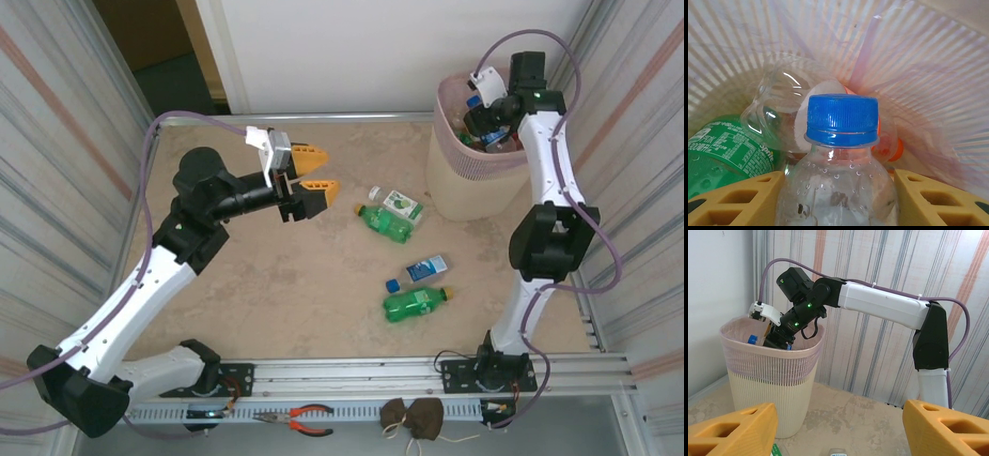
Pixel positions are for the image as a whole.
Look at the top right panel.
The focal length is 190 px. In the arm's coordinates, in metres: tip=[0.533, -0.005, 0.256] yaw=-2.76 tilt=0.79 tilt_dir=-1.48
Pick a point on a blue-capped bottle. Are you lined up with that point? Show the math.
Blue-capped bottle: pixel (841, 122)
Where the gripper would land if it went straight down: (838, 178)
Error right in the image ≈ -0.009 m
Error up in the image ≈ 0.022 m
Image right, in the arm's axes = (cos(yaw), sin(yaw)) = (cos(-2.76), sin(-2.76)) = (-0.928, -0.372)
Image up, in the arm's axes = (-sin(yaw), cos(yaw)) = (0.372, -0.928)
Move = error right * image right + error up * image up = -0.009 * (-0.928, -0.372) + 0.022 * (0.372, -0.928) = (0.017, -0.017) m
New position = tip + move = (0.533, -0.005) + (0.017, -0.017) = (0.550, -0.022) m
Length of the move = sqrt(0.017^2 + (-0.017)^2) = 0.024 m
Lined up (within 0.02 m)? 0.024 >= 0.02, so no
